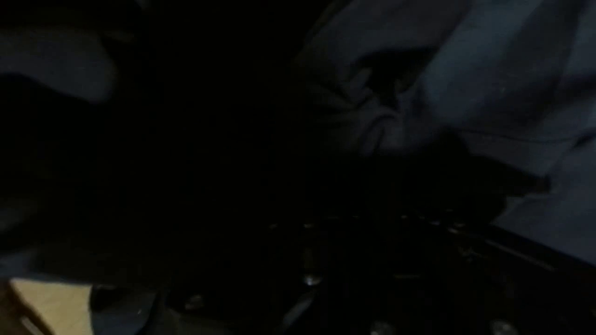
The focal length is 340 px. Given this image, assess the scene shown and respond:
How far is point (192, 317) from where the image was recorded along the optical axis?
0.081 metres

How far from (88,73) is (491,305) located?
14.3 cm

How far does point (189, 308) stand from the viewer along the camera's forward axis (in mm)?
83

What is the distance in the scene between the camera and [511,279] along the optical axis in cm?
8.8

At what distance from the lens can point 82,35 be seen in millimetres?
120

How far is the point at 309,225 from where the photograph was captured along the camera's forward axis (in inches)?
4.23

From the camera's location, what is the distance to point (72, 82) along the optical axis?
12.3cm

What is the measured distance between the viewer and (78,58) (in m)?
0.121

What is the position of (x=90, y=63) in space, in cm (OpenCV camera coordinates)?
(-7.5, -3.8, 12.2)

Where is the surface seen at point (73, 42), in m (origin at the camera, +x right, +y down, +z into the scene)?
(-0.080, -0.045, 0.120)

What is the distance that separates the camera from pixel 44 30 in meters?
0.118

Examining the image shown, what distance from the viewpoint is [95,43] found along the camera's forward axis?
12.1 centimetres

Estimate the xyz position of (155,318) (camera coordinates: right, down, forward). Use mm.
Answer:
(-34, 35, 81)
